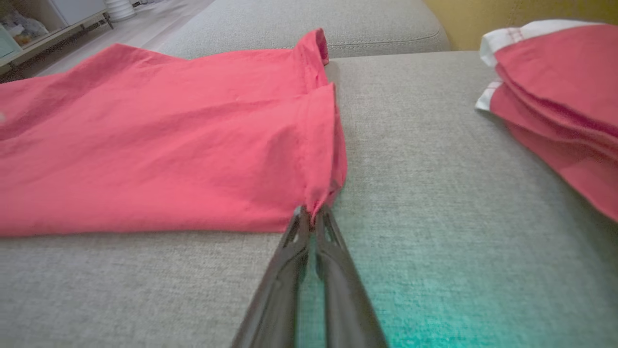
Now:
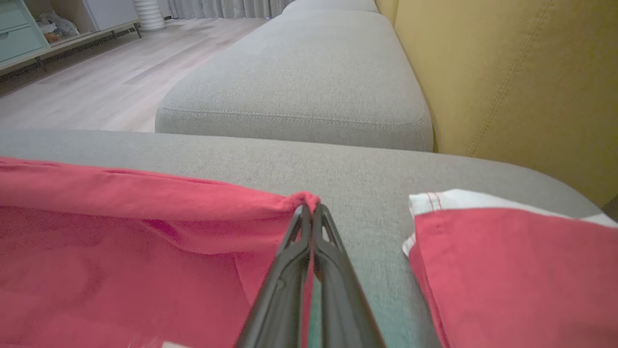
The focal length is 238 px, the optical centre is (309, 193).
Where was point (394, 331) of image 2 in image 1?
[497, 172]
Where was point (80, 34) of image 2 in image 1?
[49, 32]
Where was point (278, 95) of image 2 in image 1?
[281, 29]
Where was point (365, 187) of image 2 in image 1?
[411, 72]
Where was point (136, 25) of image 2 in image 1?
[105, 15]
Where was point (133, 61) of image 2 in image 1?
hidden
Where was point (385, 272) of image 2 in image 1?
[465, 128]
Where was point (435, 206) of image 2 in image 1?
[516, 37]
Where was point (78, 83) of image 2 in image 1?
hidden
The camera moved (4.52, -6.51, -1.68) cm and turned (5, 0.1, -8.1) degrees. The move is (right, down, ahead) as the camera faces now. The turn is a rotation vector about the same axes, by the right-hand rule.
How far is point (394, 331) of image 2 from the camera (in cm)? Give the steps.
In image 1: (497, 172)
Lens distortion: small
With the camera's turn undone = (497, 172) rotated by (-5, -0.1, 8.1) degrees = (496, 219)
Shift in y = 219 - 331 = -112 px
Pixels from centre = 219 - 193 = 26 px
Depth = (focal length × move down - pixels from centre × move ahead) / shift = (238 × (-6.51) - 26 × (-1.68)) / (-112) = (-1549.38 - (-43.68)) / (-112) = -1505.7 / (-112) = 13.4 cm
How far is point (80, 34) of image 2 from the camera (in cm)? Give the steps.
In image 1: (49, 32)
Lens distortion: too large to triangulate
Estimated depth ≈ 187.7 cm
